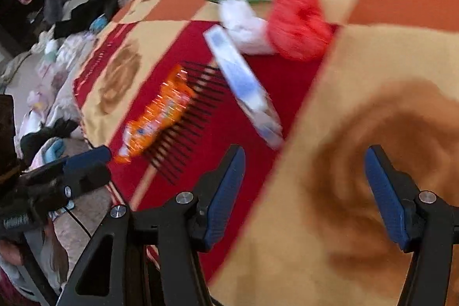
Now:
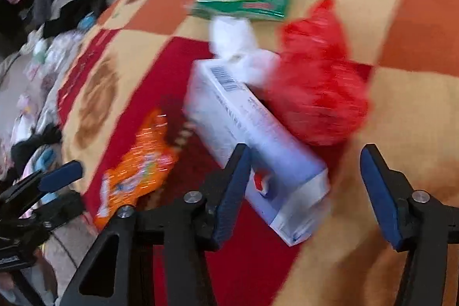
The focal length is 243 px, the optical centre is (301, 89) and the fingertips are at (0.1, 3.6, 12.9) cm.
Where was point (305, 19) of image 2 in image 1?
out of view
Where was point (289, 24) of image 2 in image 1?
out of view
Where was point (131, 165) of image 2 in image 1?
[153, 112]
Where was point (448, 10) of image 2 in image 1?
out of view
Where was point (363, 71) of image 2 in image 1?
[332, 26]
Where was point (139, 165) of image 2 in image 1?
[160, 111]
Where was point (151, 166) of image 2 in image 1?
[171, 108]
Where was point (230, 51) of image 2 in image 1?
[234, 24]
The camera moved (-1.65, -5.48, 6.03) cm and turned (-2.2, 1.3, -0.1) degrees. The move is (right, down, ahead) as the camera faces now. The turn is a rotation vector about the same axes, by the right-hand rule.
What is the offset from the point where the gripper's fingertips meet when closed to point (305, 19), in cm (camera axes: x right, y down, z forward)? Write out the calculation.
Same point in image 1: out of view, so can't triangulate
Estimated depth ≈ 14.2 cm
Right of the camera = (x − centre x) × depth ÷ focal length = (305 − 301) × 14.2 ÷ 243 = 0.2 cm
Down from the camera = (y − centre y) × depth ÷ focal length = (19 − 89) × 14.2 ÷ 243 = -4.1 cm
Offset = (right, down, depth) − fingertips = (0.2, -4.1, 14.2) − (0.1, 3.6, 12.9) = (0.1, -7.7, 1.3) cm
Between the fingers? no
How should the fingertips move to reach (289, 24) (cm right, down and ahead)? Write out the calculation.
Same point in image 1: out of view, so can't triangulate
Estimated depth ≈ 14.0 cm
Right of the camera = (x − centre x) × depth ÷ focal length = (289 − 301) × 14.0 ÷ 243 = -0.7 cm
Down from the camera = (y − centre y) × depth ÷ focal length = (24 − 89) × 14.0 ÷ 243 = -3.7 cm
Offset = (right, down, depth) − fingertips = (-0.7, -3.7, 14.0) − (0.1, 3.6, 12.9) = (-0.8, -7.3, 1.1) cm
Between the fingers? no
